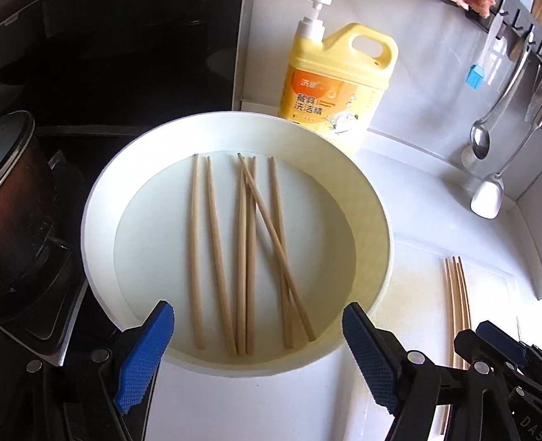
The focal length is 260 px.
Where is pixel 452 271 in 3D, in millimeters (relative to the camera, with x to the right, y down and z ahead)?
(267, 69, 297)

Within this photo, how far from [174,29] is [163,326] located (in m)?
0.342

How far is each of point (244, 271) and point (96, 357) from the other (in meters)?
0.176

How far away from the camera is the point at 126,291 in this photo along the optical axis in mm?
202

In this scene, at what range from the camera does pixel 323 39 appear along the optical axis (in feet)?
0.862

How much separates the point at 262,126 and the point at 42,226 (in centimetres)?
27.7

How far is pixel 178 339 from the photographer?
18.8cm

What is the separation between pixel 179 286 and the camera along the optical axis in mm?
217

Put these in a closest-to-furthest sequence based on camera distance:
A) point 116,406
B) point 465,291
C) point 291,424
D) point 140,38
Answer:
point 116,406
point 291,424
point 140,38
point 465,291

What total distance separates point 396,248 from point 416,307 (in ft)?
0.268

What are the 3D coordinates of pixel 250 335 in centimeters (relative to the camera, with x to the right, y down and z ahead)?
(-1.7, 9.7, 20.0)

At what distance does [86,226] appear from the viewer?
0.173m

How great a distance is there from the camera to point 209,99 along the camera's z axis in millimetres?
335

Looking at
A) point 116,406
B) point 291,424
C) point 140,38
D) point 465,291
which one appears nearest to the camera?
point 116,406

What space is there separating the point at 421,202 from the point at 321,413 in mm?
366

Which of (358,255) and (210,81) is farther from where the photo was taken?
(210,81)

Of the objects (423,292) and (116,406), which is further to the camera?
(423,292)

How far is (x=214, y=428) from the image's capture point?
165 mm

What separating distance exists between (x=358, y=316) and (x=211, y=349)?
14.2cm

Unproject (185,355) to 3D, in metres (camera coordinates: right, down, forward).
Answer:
(-0.065, 0.103, 0.168)

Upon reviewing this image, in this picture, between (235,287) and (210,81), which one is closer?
(235,287)

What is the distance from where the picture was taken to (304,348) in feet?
0.633

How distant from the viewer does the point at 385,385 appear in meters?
0.065
